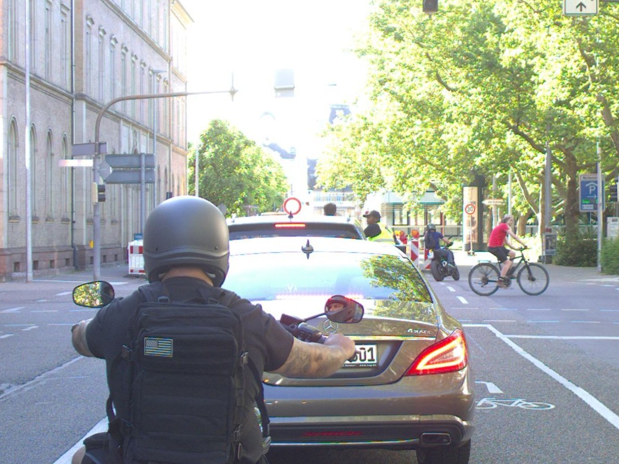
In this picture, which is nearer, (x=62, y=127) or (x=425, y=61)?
(x=62, y=127)

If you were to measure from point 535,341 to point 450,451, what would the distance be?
13.5 metres

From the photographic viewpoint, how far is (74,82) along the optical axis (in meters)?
57.9

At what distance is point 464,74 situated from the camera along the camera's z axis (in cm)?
7618

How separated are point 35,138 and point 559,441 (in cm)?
4012

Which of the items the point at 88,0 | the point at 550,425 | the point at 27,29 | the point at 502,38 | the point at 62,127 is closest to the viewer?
the point at 550,425

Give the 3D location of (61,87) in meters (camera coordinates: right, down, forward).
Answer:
(-7.63, -4.41, 55.22)

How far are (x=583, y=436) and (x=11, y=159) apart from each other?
122ft

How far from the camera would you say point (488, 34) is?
69809 mm

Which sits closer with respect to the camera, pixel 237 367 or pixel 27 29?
pixel 237 367

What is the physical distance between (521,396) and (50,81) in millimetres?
39148

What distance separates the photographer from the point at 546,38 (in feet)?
194

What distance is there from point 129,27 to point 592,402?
55303 millimetres

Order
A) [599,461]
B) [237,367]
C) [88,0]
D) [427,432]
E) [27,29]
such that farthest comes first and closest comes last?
[88,0] > [27,29] > [599,461] > [427,432] > [237,367]

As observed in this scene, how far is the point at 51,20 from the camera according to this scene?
54.2 metres

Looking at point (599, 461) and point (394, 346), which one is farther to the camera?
point (599, 461)

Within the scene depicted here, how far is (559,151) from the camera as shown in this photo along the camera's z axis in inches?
2929

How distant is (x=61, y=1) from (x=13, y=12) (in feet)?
22.9

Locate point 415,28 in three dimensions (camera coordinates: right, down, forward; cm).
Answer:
(442, -839, 7414)

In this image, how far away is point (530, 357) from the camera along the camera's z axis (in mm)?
20583

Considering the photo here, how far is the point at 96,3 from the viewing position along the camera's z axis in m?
61.0

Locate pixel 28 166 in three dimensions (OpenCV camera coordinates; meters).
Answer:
(-7.99, -1.86, 51.00)

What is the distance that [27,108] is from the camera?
4986 centimetres
